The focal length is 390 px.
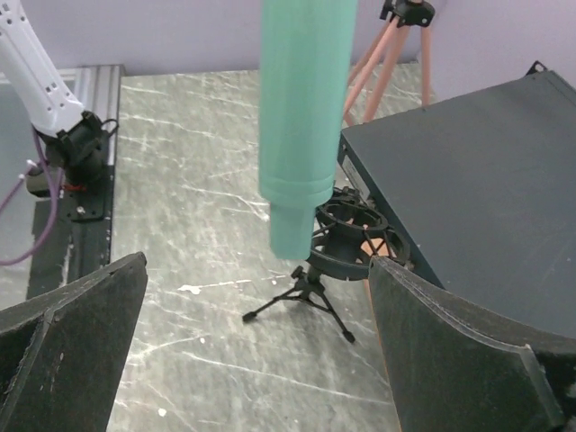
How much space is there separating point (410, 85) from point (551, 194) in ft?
2.008

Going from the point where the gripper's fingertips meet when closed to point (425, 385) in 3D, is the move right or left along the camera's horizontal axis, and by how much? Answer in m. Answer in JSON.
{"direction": "right", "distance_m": 0.046}

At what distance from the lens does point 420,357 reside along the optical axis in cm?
9.9

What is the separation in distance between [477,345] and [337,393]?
540mm

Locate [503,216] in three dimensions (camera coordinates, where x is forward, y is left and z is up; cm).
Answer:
(35.9, -19.4, 0.0)

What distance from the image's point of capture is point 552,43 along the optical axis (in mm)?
614

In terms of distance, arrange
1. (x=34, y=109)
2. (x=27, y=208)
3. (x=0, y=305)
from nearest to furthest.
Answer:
1. (x=34, y=109)
2. (x=0, y=305)
3. (x=27, y=208)

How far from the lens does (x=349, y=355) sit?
58.9cm

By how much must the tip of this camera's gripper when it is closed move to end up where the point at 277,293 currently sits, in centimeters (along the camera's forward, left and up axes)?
(47.6, 0.5, -10.6)

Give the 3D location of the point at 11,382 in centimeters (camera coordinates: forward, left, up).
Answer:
(7.1, 5.2, -3.1)

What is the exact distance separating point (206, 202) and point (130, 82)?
1.160 feet

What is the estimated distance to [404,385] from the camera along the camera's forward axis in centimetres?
11.0

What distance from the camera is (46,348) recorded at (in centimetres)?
8.2

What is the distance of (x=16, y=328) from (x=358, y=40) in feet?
3.122

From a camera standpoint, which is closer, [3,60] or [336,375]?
[3,60]

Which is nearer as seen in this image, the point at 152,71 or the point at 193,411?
the point at 193,411

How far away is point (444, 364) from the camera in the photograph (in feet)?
0.281

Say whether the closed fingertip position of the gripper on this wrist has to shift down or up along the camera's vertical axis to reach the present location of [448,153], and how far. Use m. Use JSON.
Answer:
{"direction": "up", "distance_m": 0.080}

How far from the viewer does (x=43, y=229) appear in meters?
0.628

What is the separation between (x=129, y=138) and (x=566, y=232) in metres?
0.705

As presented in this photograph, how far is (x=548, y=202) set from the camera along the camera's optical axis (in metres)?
0.372

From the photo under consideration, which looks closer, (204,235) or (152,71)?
(204,235)

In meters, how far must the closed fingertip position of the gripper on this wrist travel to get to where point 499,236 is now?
0.280

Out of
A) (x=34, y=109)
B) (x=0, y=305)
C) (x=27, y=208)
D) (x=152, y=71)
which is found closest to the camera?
(x=34, y=109)

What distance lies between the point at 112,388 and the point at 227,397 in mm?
468

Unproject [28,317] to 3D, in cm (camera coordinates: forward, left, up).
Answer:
(8.1, 5.6, -2.2)

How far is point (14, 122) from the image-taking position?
731 millimetres
